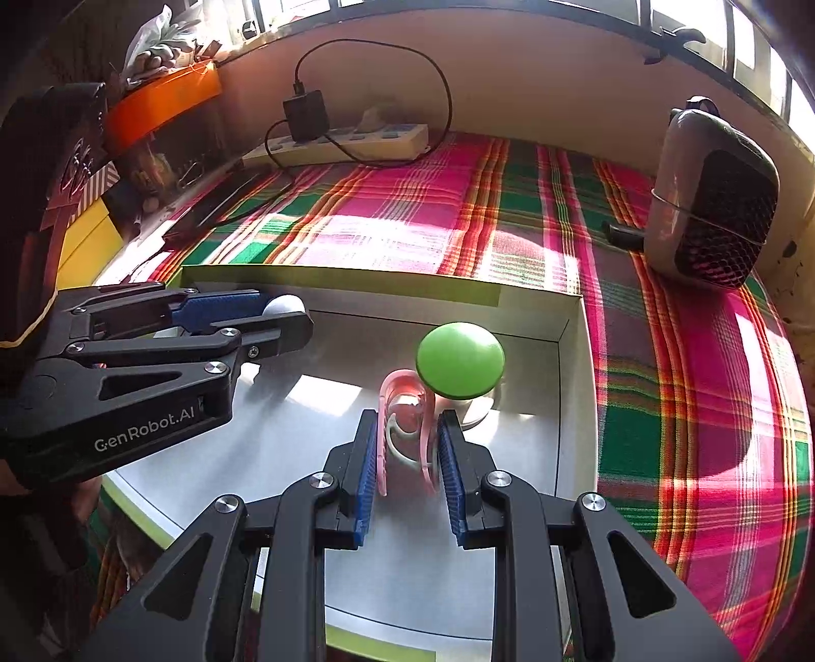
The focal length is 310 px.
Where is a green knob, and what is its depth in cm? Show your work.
Location: (459, 359)
Endpoints: (416, 356), (503, 366)
Span in the image = √((503 − 416)² + (366 − 356)²) = 88 px
Actual span ≈ 3.3 cm
Depth = focal length × actual span / span in the image = 310 × 3.3 / 88 = 11.6 cm
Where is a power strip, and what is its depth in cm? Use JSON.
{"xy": [395, 141], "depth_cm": 29.3}
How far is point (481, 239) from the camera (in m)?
0.208
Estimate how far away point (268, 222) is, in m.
0.255
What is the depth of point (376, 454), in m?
0.110
